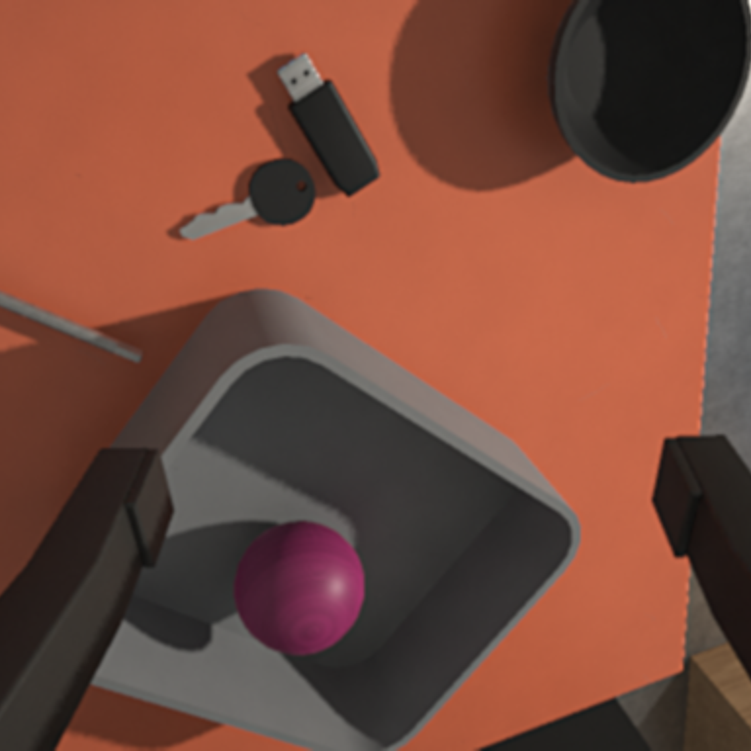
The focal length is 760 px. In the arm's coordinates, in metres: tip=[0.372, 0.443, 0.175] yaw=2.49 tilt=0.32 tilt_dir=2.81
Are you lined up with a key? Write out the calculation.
Key: pixel (263, 200)
Where the gripper would land: (260, 216)
Error right in the image ≈ 0.002 m
Error up in the image ≈ 0.006 m
Image right, in the arm's axes = (cos(yaw), sin(yaw)) = (cos(2.49), sin(2.49)) = (-0.795, 0.606)
Image up, in the arm's axes = (-sin(yaw), cos(yaw)) = (-0.606, -0.795)
Move = error right × image right + error up × image up = 0.002 × (-0.795, 0.606) + 0.006 × (-0.606, -0.795) = (-0.005, -0.004) m
Target = tip + move = (0.372, 0.443) + (-0.005, -0.004) = (0.367, 0.439) m
Distance to move = √((-0.005)² + (-0.004)²) = 0.006 m
Lined up (within 0.02 m)? 0.006 < 0.02, so yes
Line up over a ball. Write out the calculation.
Ball: pixel (298, 587)
Where the gripper would land: (260, 216)
Error right in the image ≈ -0.007 m (as if seen from straight overhead; perspective puts the point's pixel right of the landing spot)
Error up in the image ≈ -0.139 m
Image right, in the arm's axes = (cos(yaw), sin(yaw)) = (cos(2.49), sin(2.49)) = (-0.795, 0.606)
Image up, in the arm's axes = (-sin(yaw), cos(yaw)) = (-0.606, -0.795)
Move = error right × image right + error up × image up = -0.007 × (-0.795, 0.606) + (-0.139) × (-0.606, -0.795) = (0.090, 0.106) m
Target = tip + move = (0.372, 0.443) + (0.090, 0.106) = (0.462, 0.549) m
Distance to move = √(0.090² + 0.106²) = 0.139 m
Lined up before the move (within 0.02 m)? 0.139 ≥ 0.02, so no
